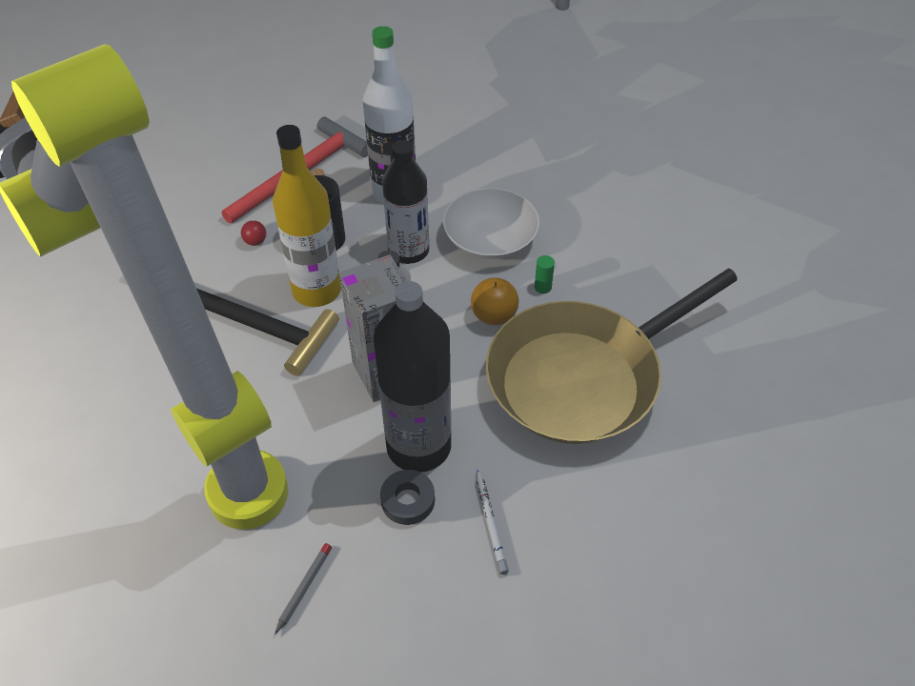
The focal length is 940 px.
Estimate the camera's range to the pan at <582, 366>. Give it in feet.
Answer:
4.4 feet.
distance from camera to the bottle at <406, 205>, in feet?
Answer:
4.5 feet.
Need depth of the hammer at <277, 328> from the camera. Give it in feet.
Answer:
4.5 feet.
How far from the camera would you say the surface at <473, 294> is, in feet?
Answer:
4.5 feet.
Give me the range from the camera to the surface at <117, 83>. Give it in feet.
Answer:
2.6 feet.
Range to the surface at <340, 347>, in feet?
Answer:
4.5 feet.
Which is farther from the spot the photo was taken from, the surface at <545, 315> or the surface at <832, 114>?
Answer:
The surface at <832, 114>.
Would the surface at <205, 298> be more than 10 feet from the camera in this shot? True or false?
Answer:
False.
